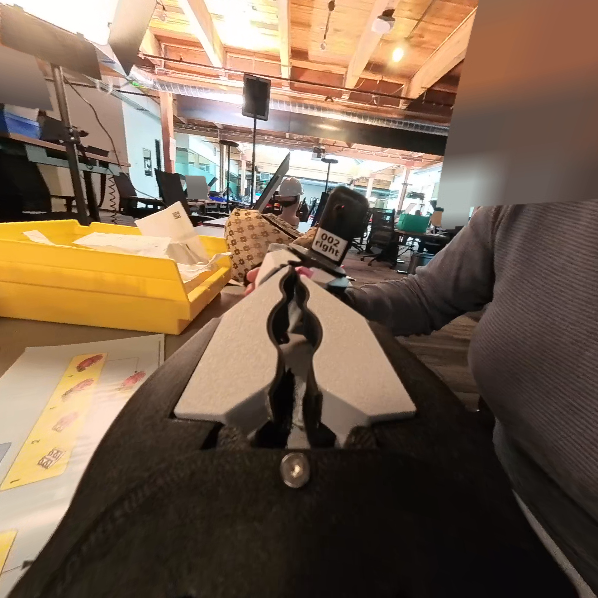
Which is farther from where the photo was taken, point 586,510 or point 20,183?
point 20,183

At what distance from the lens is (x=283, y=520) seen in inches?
1.72

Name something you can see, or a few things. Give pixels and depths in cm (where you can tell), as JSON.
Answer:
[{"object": "instruction sheet", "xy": [64, 404], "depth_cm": 20.1}, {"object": "yellow bin", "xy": [97, 284], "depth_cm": 29.0}, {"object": "small flat pink brick", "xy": [304, 272]}, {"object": "patterned bag", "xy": [255, 239], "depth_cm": 57.5}]

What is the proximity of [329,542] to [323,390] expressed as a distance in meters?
0.032

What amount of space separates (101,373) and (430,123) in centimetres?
619.8

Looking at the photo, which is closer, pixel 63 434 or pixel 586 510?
pixel 63 434

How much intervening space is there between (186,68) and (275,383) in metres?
6.577

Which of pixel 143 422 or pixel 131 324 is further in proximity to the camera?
pixel 131 324

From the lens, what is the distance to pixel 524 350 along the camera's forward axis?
0.241 metres

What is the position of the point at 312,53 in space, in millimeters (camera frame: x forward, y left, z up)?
(4222, -233, 4138)

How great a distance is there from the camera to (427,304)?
16.64 inches

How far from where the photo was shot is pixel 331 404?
0.227 ft

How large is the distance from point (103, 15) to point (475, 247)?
3.055 feet

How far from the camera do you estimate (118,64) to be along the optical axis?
4.073 m

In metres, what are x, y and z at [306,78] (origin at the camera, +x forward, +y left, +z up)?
(4.682, -0.137, 4.124)

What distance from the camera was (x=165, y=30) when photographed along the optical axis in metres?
4.147

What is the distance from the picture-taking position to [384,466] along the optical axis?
0.051 meters

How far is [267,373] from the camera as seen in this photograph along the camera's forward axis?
0.075m
